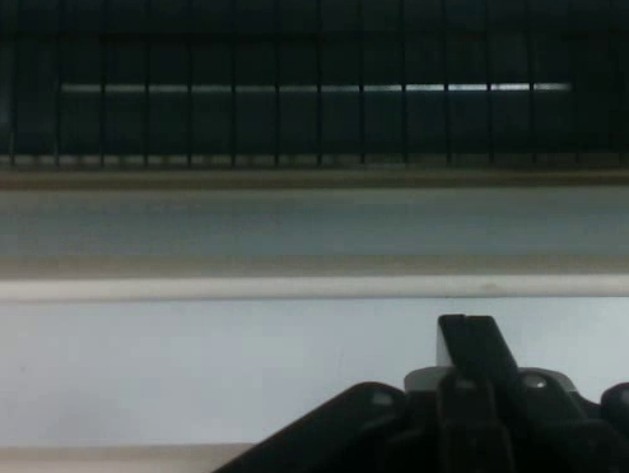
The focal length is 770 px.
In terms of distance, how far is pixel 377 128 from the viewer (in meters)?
0.44

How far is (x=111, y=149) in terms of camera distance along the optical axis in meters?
0.44

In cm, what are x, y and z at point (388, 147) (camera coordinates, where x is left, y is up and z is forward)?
(-4.2, 5.1, 43.6)

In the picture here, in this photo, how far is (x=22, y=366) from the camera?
0.46 meters

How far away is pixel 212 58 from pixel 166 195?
8.8 cm

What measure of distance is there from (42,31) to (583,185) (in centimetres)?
31.3

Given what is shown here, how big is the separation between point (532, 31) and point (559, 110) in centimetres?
4.9

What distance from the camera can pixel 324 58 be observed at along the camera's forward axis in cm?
44.3

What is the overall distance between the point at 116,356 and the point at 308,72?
0.20m

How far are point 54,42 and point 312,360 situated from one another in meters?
0.23

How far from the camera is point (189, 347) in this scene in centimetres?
46.1

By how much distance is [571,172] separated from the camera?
0.43 metres

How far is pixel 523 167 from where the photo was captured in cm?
43.0

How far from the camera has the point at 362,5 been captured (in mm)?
445

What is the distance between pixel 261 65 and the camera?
0.44 m

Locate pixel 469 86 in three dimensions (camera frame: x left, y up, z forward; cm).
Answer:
(-8.9, 8.7, 43.8)

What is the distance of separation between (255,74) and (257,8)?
3.9 cm

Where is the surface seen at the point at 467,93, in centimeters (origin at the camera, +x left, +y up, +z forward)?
(-8.8, 8.2, 43.8)
